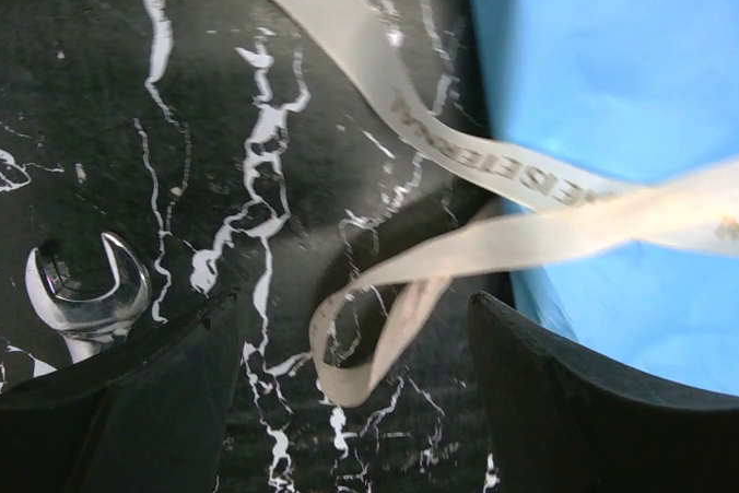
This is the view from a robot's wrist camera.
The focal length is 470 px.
Query: Estimate how much forward motion is left before the fingertips draw even with the metal wrench.
Result: About 2.2cm.
Query: What depth would a depth sensor at the camera report for the light blue paper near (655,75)?
Result: About 17.5cm.
Query: The metal wrench, left of the hand or right of it?
Result: Left.
Query: Which way is the light blue paper from the gripper, left or right?
Result: Right.
